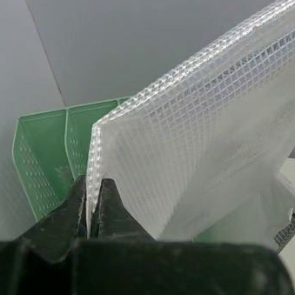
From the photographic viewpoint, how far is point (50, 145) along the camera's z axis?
1.862ft

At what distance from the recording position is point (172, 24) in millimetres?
573

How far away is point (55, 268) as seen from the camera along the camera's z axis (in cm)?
4.6

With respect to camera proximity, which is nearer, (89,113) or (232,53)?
(232,53)

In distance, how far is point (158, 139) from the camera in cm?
15.8

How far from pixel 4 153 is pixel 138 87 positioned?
0.29 meters

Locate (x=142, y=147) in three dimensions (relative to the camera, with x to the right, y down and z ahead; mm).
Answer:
(-2, 0, 155)

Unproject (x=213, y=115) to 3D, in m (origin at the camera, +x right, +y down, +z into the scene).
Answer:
(0.032, -0.016, 0.173)

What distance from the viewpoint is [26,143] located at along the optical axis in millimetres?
526

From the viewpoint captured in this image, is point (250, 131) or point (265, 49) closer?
point (265, 49)

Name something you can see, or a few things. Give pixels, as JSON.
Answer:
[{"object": "clear mesh document pouch", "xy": [230, 101]}]

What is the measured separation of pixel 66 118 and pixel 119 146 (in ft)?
1.26

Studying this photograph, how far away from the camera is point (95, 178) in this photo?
12.9cm

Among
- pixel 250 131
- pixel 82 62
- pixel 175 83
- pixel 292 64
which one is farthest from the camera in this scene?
pixel 82 62

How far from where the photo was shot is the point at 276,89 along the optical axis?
19.6cm

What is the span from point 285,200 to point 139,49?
0.36 meters

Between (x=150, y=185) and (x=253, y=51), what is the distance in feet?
0.26

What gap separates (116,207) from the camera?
106mm
